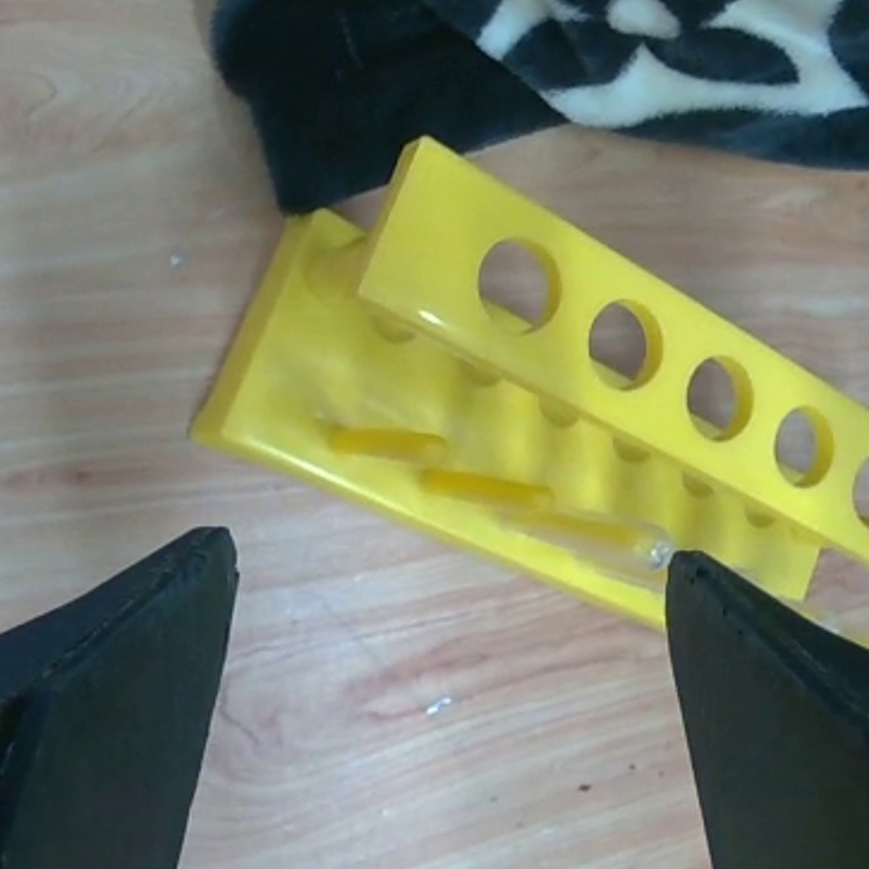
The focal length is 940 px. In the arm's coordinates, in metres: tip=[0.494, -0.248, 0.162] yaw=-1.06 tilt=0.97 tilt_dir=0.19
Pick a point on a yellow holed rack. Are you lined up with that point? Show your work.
Yellow holed rack: at (470, 420)
Where the gripper would land if lowered straight down: (247, 511)
Gap right in the picture ~ 0.066 m
Gap up in the picture ~ 0.030 m
Picture right, in the arm's axes = (cos(yaw), sin(yaw)) = (cos(-1.06), sin(-1.06)) = (0.489, -0.872)
Picture up, in the arm's axes = (-sin(yaw), cos(yaw)) = (0.872, 0.489)
Move = gap right * picture right + gap up * picture up = 0.066 * (0.489, -0.872) + 0.030 * (0.872, 0.489) = (0.058, -0.043) m
Target = tip + move = (0.494, -0.248) + (0.058, -0.043) = (0.552, -0.291) m
Distance to move = sqrt(0.058**2 + (-0.043)**2) = 0.072 m
Lined up (within 0.02 m)? 0.072 >= 0.02, so no
